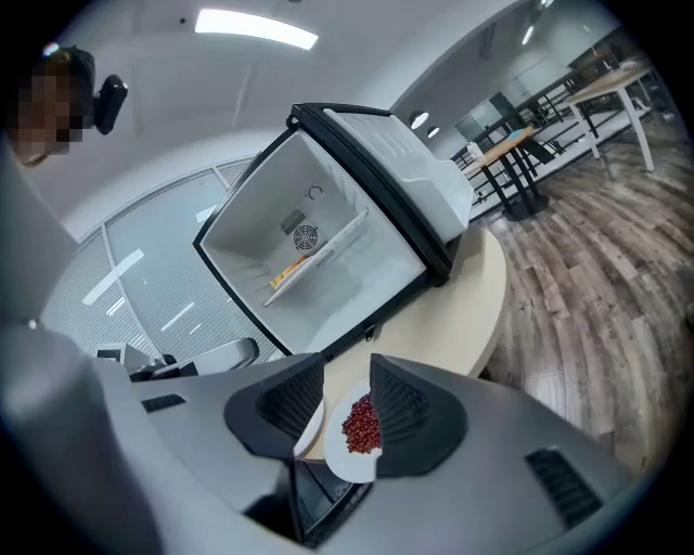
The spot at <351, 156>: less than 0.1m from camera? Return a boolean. False
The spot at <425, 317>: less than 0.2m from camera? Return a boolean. False
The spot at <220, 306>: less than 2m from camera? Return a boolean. True
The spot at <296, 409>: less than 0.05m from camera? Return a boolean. False
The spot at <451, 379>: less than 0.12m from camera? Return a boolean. True
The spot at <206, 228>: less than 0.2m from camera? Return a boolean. False
